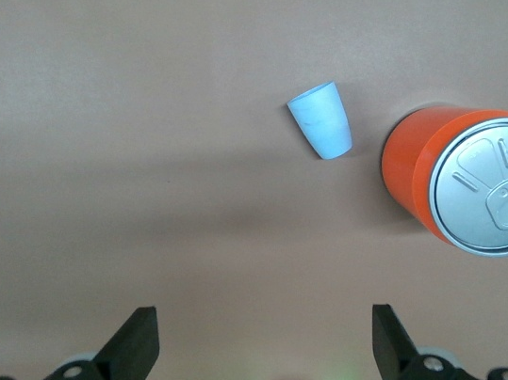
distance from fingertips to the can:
33.9 centimeters
